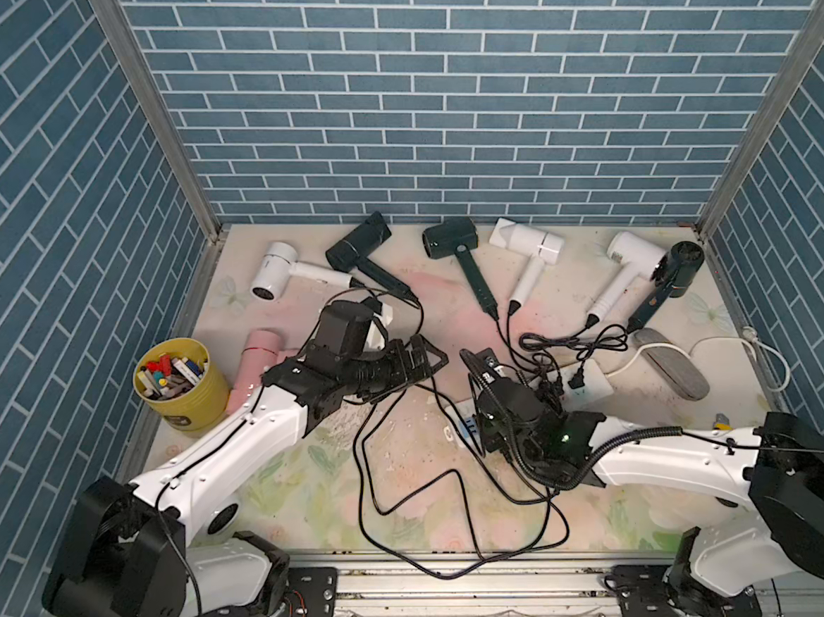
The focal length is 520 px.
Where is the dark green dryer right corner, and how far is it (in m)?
(673, 274), 1.068 m
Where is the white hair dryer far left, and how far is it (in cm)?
(276, 265), 109.3 cm
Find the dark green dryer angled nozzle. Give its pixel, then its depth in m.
(352, 252), 1.114 m
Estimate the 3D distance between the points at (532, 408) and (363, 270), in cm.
56.9
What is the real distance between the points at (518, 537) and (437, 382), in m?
0.289
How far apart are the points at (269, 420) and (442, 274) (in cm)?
64.4
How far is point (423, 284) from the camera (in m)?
1.125
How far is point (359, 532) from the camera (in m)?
0.811
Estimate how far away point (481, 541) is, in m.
0.803
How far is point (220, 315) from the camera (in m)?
1.080
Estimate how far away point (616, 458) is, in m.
0.567
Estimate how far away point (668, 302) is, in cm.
107.5
